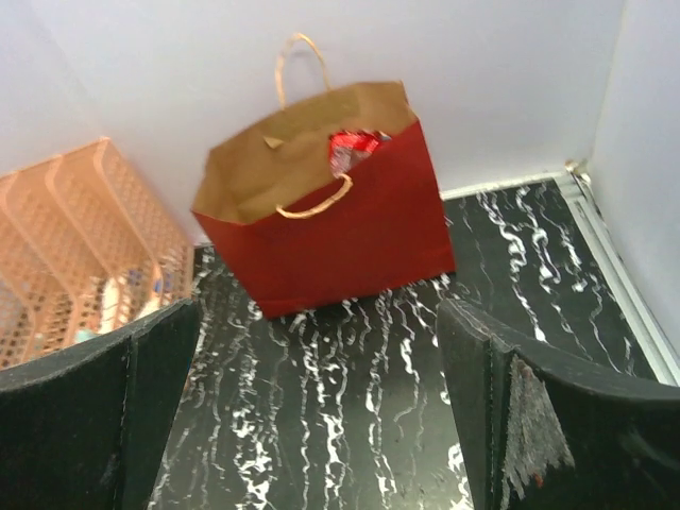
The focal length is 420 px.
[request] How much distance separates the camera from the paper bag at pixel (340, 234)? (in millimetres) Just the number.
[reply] 522
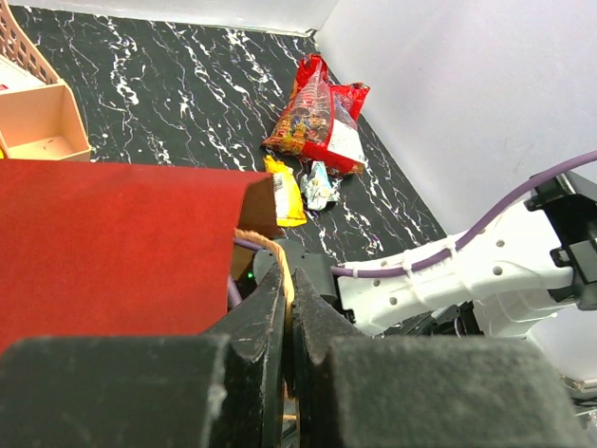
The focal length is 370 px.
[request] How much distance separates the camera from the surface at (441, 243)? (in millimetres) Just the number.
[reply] 310
